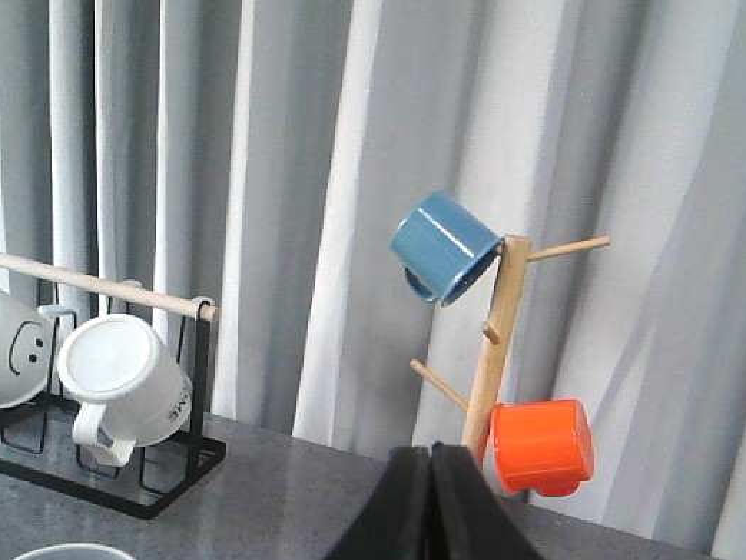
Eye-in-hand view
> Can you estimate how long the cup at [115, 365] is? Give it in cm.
11.4 cm.
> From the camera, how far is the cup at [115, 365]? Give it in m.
0.550 m, roughly.
